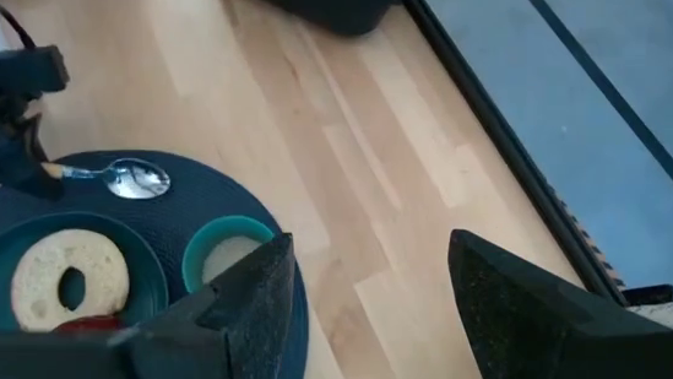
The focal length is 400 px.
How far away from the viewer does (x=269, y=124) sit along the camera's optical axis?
478 millimetres

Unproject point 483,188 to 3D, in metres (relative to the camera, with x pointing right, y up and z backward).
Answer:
(0.178, 0.002, -0.484)

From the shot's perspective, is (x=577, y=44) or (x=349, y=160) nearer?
(x=349, y=160)

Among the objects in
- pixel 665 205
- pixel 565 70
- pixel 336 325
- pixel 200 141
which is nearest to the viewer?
pixel 336 325

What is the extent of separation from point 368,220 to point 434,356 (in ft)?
0.515

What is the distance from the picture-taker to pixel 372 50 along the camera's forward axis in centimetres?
53.6

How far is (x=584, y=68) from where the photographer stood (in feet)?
5.573

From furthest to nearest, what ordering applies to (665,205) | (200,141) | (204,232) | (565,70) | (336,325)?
(565,70) → (665,205) → (200,141) → (336,325) → (204,232)

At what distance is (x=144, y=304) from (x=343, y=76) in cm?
35.0

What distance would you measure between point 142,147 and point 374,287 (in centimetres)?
30.3

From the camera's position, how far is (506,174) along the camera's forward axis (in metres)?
0.494

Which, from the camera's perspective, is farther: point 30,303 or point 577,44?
point 577,44

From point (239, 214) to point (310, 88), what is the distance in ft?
0.606

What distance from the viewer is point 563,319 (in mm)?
63

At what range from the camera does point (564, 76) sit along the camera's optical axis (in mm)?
1669

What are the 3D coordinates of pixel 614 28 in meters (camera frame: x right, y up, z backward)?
(1.260, 0.727, -1.806)

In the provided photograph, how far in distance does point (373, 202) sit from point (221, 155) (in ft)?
0.602

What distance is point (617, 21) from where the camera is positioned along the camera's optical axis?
182.7 centimetres

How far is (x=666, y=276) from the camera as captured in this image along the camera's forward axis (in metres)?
1.417

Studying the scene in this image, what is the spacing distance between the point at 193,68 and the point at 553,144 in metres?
1.462

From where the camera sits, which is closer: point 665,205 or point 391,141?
point 391,141

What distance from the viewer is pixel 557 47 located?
1723 millimetres

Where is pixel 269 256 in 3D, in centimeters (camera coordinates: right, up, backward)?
(-1.5, -1.5, -8.8)
